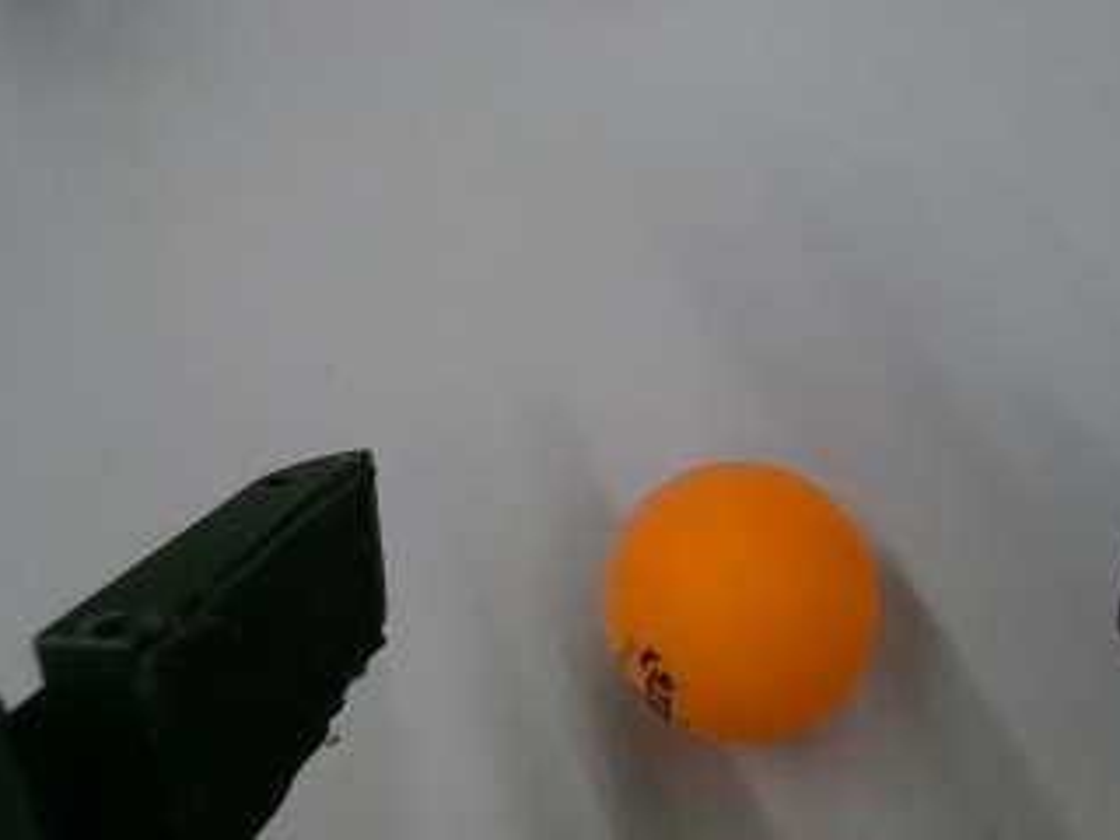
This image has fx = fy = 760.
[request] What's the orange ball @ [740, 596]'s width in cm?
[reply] 3.9
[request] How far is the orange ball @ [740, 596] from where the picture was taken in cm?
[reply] 9.9
